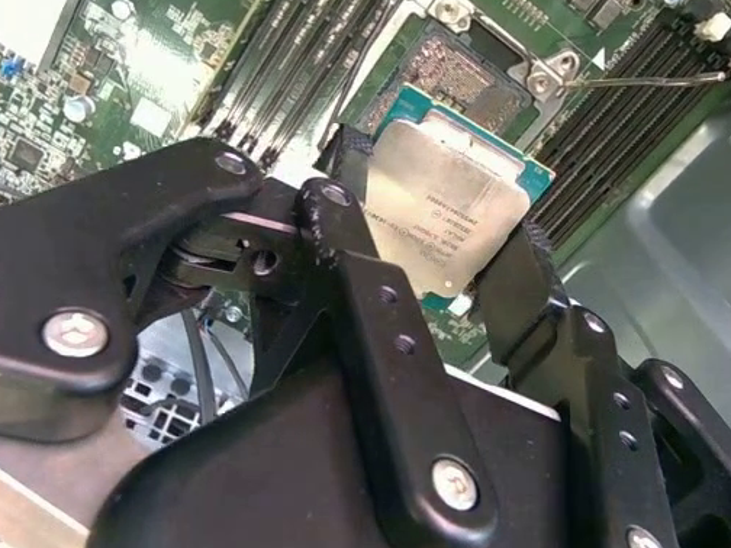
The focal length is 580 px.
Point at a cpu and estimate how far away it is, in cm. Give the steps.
Pixel: (445, 200)
Edges: (370, 152), (500, 244)
Size in the image = √((500 − 370)² + (244 − 152)²) = 159 px
Real size ≈ 4.3 cm
Distance from the camera = focal length × real size ÷ size in the image = 580 × 4.3 ÷ 159 = 15.7 cm
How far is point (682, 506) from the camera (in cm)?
10.2
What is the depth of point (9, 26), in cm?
21.0
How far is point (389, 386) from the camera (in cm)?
7.2
